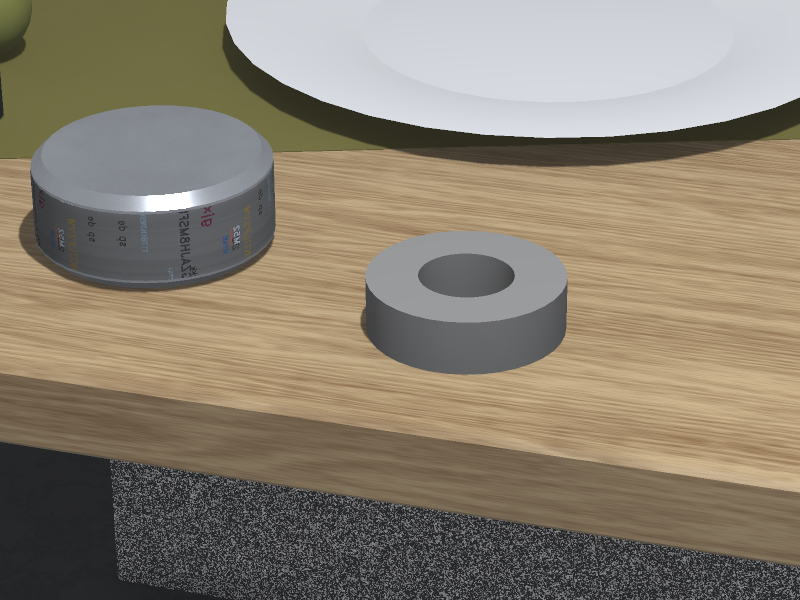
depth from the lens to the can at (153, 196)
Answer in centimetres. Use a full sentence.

The can at (153, 196) is at a depth of 89.3 centimeters.

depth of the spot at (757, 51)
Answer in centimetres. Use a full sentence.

The spot at (757, 51) is at a depth of 107.4 centimeters.

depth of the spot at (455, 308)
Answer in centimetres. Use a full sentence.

The spot at (455, 308) is at a depth of 85.4 centimeters.

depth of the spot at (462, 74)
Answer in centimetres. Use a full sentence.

The spot at (462, 74) is at a depth of 106.4 centimeters.

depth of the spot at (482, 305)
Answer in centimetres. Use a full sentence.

The spot at (482, 305) is at a depth of 85.6 centimeters.

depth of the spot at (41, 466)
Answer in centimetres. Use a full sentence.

The spot at (41, 466) is at a depth of 251.1 centimeters.

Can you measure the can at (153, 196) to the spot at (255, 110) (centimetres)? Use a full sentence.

As the crow flies, the can at (153, 196) to the spot at (255, 110) is 15.8 centimeters.

